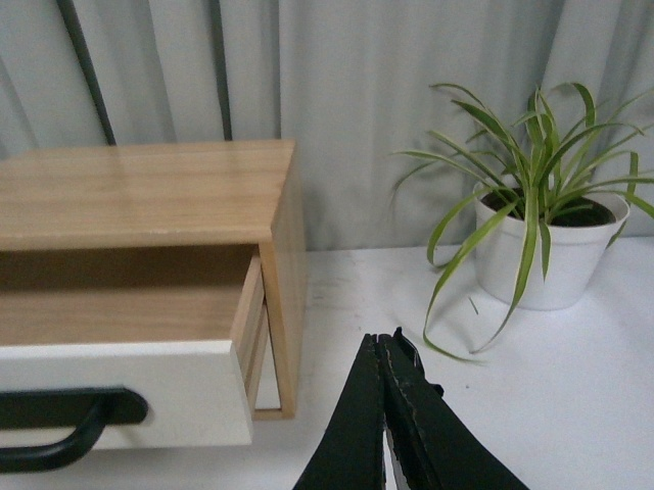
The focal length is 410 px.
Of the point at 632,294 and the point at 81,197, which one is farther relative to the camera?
the point at 632,294

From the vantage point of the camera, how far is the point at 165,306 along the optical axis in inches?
14.05

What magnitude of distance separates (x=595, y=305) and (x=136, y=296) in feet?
1.852

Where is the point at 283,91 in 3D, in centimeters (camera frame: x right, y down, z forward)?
(-5.9, -21.4, 54.6)

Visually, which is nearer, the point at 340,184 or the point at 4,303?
the point at 4,303

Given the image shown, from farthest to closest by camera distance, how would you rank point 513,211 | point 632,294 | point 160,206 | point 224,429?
point 632,294
point 513,211
point 160,206
point 224,429

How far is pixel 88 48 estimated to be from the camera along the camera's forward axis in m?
0.508

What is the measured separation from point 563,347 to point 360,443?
50.4 centimetres

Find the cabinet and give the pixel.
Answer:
(287,277)

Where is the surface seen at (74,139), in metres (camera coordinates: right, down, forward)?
(-0.360, -0.157, 0.572)

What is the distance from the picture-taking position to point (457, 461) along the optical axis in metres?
0.061

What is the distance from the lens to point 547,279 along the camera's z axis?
506 mm

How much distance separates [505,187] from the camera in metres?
0.526

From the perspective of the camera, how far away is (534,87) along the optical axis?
558 mm

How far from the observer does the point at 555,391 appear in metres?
0.426

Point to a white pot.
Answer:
(568, 271)

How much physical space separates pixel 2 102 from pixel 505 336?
734 mm

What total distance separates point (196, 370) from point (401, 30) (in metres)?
0.481

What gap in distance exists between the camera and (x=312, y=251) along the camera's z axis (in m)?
0.703
